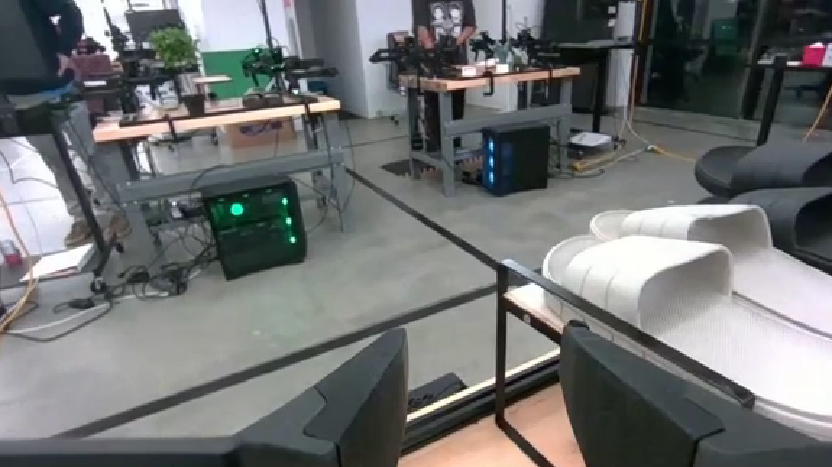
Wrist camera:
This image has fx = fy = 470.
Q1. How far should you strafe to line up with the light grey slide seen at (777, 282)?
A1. right: 9.5 inches

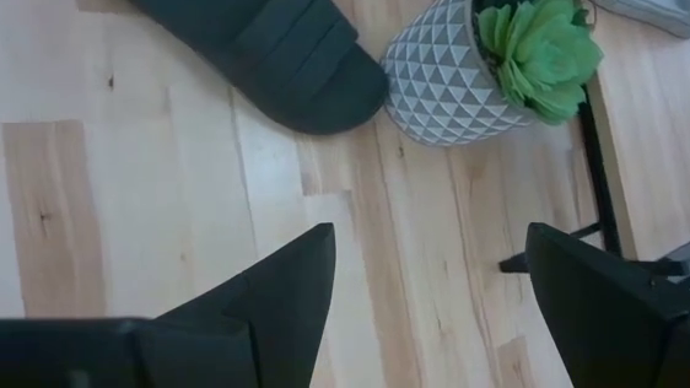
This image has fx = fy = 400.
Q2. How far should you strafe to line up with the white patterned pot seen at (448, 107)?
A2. right: 1.3 inches

